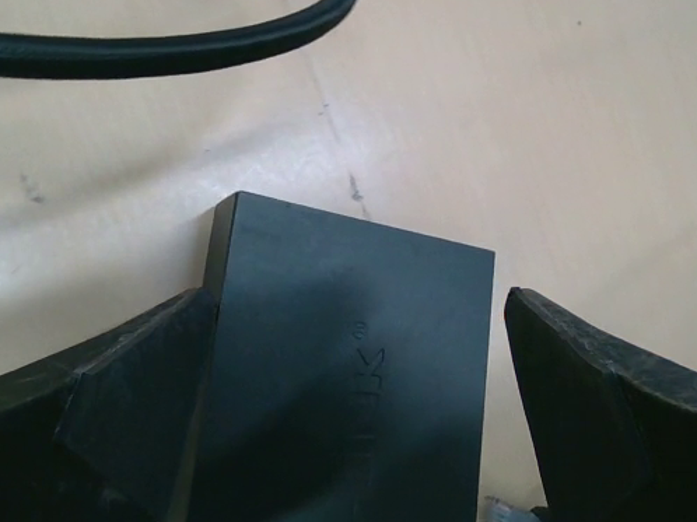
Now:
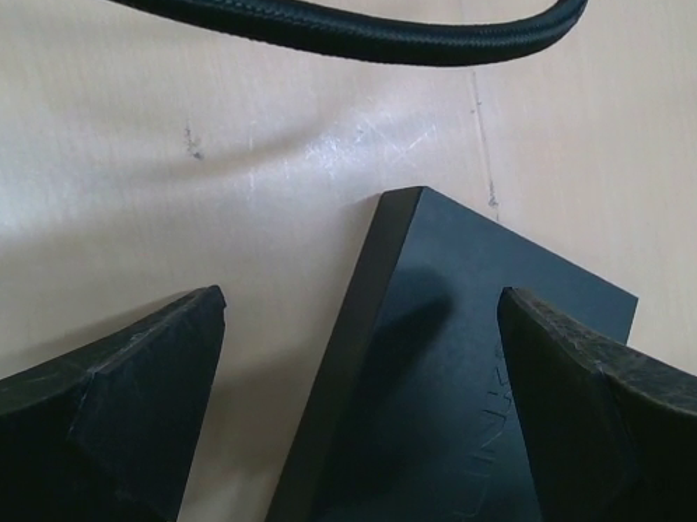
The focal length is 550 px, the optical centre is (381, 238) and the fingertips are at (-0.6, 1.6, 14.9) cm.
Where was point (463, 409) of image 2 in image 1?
[333, 395]
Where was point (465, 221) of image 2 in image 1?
[291, 217]
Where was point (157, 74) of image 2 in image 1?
out of view
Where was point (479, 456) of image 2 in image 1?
[357, 437]
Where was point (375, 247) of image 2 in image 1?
[214, 256]
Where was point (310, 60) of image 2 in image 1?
[141, 90]
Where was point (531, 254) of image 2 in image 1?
[371, 233]
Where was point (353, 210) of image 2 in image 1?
[194, 225]
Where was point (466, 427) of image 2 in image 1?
[341, 412]
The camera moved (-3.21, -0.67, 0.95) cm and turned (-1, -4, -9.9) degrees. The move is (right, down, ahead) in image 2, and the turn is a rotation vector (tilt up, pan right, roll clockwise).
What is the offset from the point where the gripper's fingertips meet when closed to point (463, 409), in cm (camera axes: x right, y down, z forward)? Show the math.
Match in image 1: (333, 395)
Lens distortion: small
With the camera's turn undone = (333, 395) rotated by (1, 4, 9.9) degrees = (346, 377)
Disparity in x = 346 - 463 = -117 px
Pixels from centre = 346 - 381 = -35 px
Depth = (focal length · move right - pixels from centre · move ahead) / disparity = (550 · (-3.21) - (-35) · 0.95) / (-117) = (-1765.5 - (-33.25)) / (-117) = -1732.25 / (-117) = 14.8 cm
Right of the camera = (x - centre x) · depth / focal length = (463 - 381) · 14.8 / 550 = 2.2 cm
Down from the camera = (y - centre y) · depth / focal length = (409 - 238) · 14.8 / 550 = 4.6 cm
Offset = (right, down, depth) - fingertips = (2.2, 4.6, 14.8) - (-0.6, 1.6, 14.9) = (2.8, 3.0, -0.1) cm
Is that point where the fingertips would close? no
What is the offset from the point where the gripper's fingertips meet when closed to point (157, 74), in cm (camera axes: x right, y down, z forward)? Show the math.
Match in image 1: out of view, so can't triangulate
Depth ≈ 14.4 cm
Right of the camera = (x - centre x) · depth / focal length = (157 - 381) · 14.4 / 550 = -5.9 cm
Down from the camera = (y - centre y) · depth / focal length = (74 - 238) · 14.4 / 550 = -4.3 cm
Offset = (right, down, depth) - fingertips = (-5.9, -4.3, 14.4) - (-0.6, 1.6, 14.9) = (-5.3, -5.9, -0.5) cm
Is that point where the fingertips would close? no
